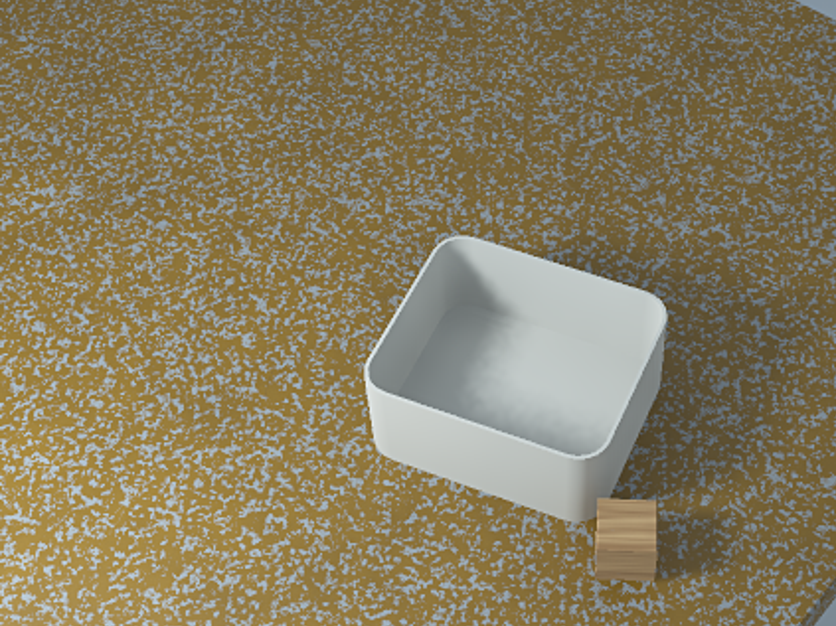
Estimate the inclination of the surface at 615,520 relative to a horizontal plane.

~0°

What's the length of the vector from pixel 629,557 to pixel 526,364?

~16.4 centimeters

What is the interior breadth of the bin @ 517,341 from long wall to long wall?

~12.3 centimeters

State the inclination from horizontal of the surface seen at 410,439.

~90°

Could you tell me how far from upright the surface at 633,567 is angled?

~0°

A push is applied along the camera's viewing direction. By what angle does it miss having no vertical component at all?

~51°

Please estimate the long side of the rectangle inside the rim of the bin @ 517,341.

~14.4 centimeters

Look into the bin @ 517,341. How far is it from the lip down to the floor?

~6.4 centimeters

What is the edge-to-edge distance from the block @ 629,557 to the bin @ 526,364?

~0.7 centimeters

